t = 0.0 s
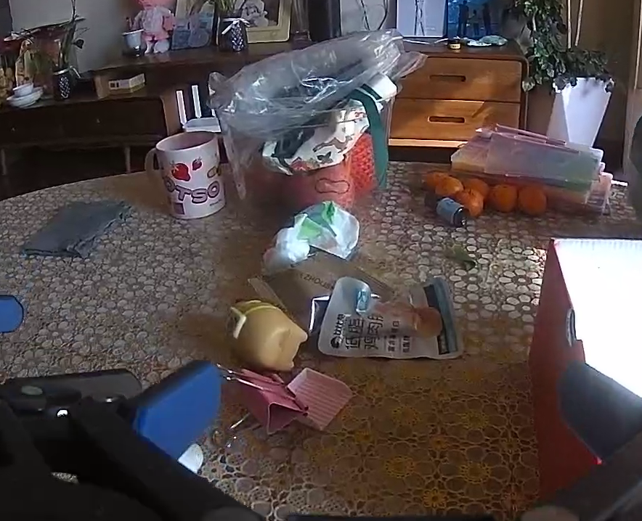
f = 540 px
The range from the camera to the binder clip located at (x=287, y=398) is 369 millimetres.
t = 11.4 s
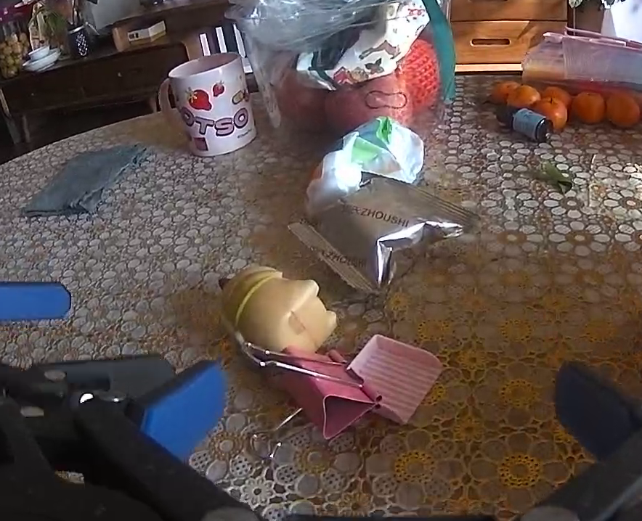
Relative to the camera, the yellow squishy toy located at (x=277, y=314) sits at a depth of 280 millimetres.
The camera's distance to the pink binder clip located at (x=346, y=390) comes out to 250 millimetres.
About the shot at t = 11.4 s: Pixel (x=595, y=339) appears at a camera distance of 274 millimetres.
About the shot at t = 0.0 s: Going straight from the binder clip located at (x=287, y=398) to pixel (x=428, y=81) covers 1574 millimetres.
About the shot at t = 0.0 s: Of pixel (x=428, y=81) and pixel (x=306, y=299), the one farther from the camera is pixel (x=428, y=81).
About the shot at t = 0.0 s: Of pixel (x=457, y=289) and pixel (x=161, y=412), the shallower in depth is pixel (x=161, y=412).
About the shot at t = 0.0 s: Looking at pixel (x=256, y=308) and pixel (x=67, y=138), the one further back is pixel (x=67, y=138).
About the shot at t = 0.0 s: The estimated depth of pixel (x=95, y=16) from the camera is 2239 millimetres.
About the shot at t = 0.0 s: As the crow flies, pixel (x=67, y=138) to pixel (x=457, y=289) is 2225 millimetres.
